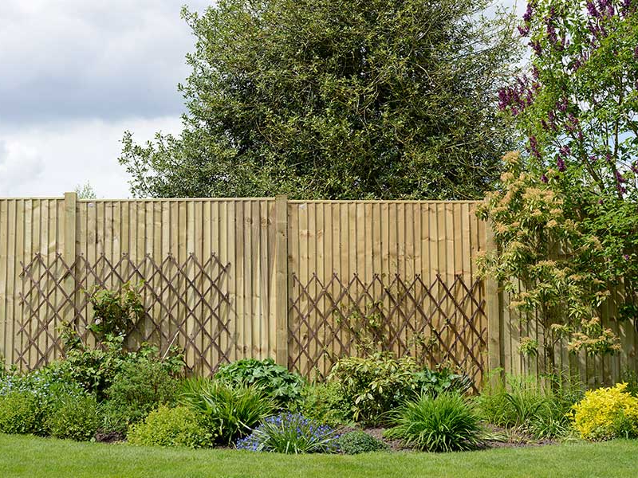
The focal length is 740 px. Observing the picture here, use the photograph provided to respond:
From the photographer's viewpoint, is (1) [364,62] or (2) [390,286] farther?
(1) [364,62]

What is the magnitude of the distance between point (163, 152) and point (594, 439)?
9807 mm

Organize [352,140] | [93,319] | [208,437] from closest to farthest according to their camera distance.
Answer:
1. [208,437]
2. [93,319]
3. [352,140]

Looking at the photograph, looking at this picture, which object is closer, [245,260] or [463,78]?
[245,260]

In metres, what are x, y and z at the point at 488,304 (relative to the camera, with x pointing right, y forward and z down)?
(1.90, 8.28, 0.74)

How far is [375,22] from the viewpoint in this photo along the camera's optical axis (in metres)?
13.4

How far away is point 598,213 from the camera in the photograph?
8040 mm

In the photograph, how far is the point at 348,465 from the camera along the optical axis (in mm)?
5579

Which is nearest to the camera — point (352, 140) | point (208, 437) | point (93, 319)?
point (208, 437)

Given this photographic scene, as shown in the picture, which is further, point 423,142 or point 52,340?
point 423,142

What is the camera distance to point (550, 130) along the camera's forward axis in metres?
8.25

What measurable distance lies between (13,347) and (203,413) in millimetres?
2832

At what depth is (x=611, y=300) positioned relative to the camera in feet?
27.7

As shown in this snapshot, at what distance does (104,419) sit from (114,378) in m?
0.70

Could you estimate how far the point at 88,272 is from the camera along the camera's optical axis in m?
8.14

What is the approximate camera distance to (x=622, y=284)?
8425 millimetres

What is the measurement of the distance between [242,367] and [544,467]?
126 inches

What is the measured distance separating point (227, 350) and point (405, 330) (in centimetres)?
197

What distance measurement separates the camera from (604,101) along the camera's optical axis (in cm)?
823

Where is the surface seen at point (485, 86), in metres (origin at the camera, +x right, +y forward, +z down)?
(3.05, 13.56, -2.80)

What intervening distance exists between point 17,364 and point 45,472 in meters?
3.08

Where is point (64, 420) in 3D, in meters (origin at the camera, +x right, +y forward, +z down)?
(-2.29, 6.60, 1.63)

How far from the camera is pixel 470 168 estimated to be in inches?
522
